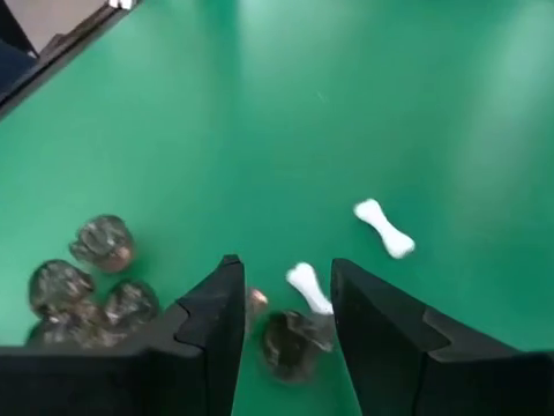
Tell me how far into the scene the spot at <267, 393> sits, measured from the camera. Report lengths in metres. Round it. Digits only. 0.12
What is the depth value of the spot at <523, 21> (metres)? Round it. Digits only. 0.23
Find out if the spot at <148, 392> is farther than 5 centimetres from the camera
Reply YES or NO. NO
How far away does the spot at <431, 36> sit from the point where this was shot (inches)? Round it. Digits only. 9
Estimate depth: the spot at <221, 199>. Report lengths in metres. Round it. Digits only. 0.16
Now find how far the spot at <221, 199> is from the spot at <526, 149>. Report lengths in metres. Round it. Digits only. 0.14
